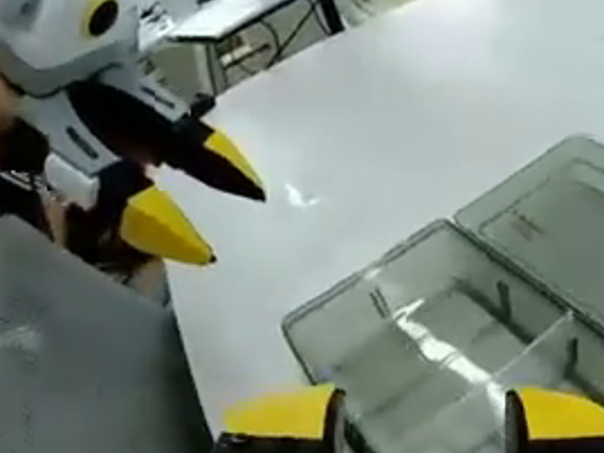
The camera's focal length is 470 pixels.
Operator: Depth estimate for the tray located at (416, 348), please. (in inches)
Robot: 10.5 inches.
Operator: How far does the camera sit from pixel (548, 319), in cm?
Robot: Close to 21.3 centimetres.
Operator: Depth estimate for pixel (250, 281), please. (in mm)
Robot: The depth is 383 millimetres.
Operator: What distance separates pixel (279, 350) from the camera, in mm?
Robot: 313 millimetres.
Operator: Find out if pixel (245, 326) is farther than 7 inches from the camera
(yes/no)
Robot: yes
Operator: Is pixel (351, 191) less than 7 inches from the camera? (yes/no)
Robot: no
